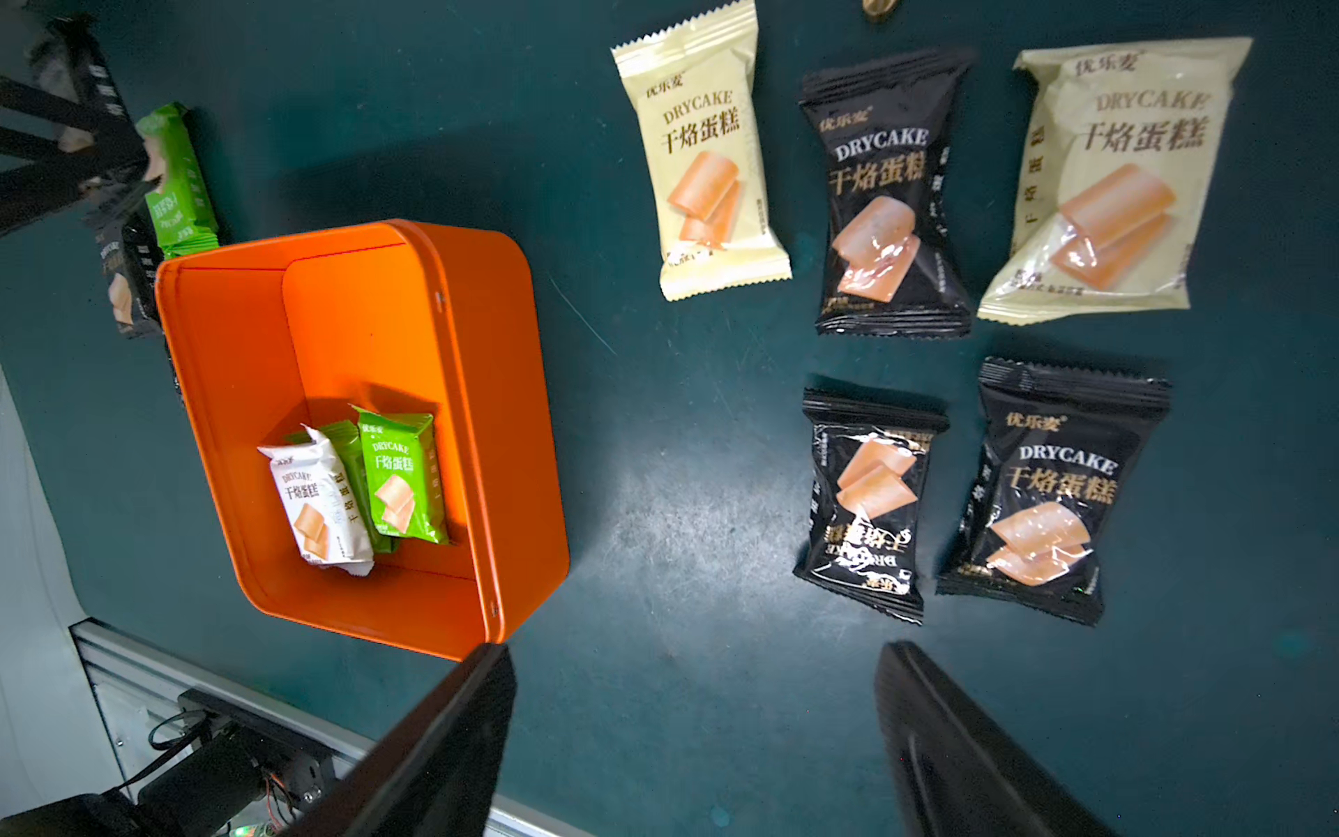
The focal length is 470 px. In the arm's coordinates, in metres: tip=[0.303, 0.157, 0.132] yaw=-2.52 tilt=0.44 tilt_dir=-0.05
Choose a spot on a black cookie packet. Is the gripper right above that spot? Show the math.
Black cookie packet: pixel (1071, 423)
Going straight down, the gripper lands at: (788, 479)
Gap right in the image: about 0.094 m
Gap up in the image: about 0.035 m
Image right, in the arm's axes = (cos(yaw), sin(yaw)) = (cos(-2.52), sin(-2.52)) = (-0.813, -0.582)
Image up, in the arm's axes = (-sin(yaw), cos(yaw)) = (0.582, -0.813)
Move = gap right * image right + gap up * image up = 0.094 * (-0.813, -0.582) + 0.035 * (0.582, -0.813) = (-0.056, -0.083) m
Goal = tip + move = (0.303, 0.157) + (-0.056, -0.083) = (0.247, 0.074) m
Distance to move = sqrt((-0.056)^2 + (-0.083)^2) = 0.100 m
Lined up (within 0.02 m)? 0.100 >= 0.02, so no
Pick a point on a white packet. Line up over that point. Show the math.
White packet: pixel (332, 538)
Going straight down, the gripper lands at: (788, 479)
Gap right in the image: about -0.254 m
Gap up in the image: about -0.054 m
Image right, in the arm's axes = (cos(yaw), sin(yaw)) = (cos(-2.52), sin(-2.52)) = (-0.813, -0.582)
Image up, in the arm's axes = (-sin(yaw), cos(yaw)) = (0.582, -0.813)
Move = gap right * image right + gap up * image up = -0.254 * (-0.813, -0.582) + (-0.054) * (0.582, -0.813) = (0.175, 0.192) m
Goal = tip + move = (0.303, 0.157) + (0.175, 0.192) = (0.478, 0.349) m
Distance to move = sqrt(0.175^2 + 0.192^2) = 0.260 m
Already lined up (within 0.02 m)? 0.260 >= 0.02, so no
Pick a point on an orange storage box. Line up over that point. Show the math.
Orange storage box: pixel (383, 318)
Going straight down, the gripper lands at: (788, 479)
Gap right in the image: about -0.232 m
Gap up in the image: about 0.064 m
Image right, in the arm's axes = (cos(yaw), sin(yaw)) = (cos(-2.52), sin(-2.52)) = (-0.813, -0.582)
Image up, in the arm's axes = (-sin(yaw), cos(yaw)) = (0.582, -0.813)
Move = gap right * image right + gap up * image up = -0.232 * (-0.813, -0.582) + 0.064 * (0.582, -0.813) = (0.226, 0.083) m
Goal = tip + move = (0.303, 0.157) + (0.226, 0.083) = (0.529, 0.240) m
Distance to move = sqrt(0.226^2 + 0.083^2) = 0.241 m
Already lined up (within 0.02 m)? 0.241 >= 0.02, so no
